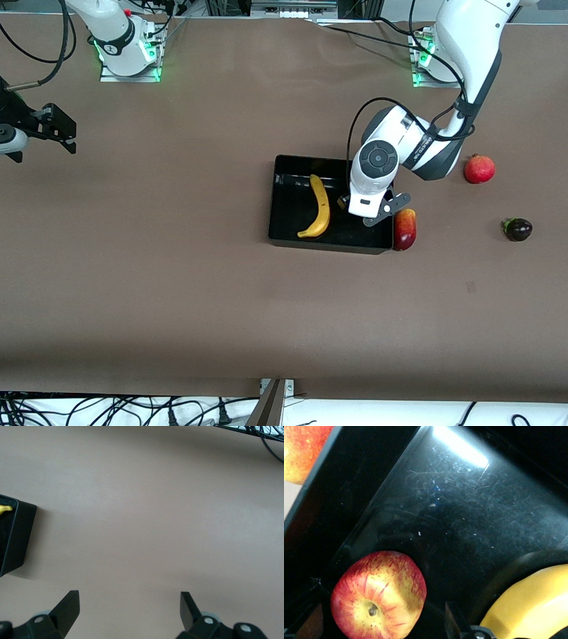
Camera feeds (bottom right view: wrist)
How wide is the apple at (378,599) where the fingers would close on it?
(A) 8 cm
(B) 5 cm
(A) 8 cm
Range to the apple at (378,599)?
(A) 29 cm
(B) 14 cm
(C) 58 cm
(B) 14 cm
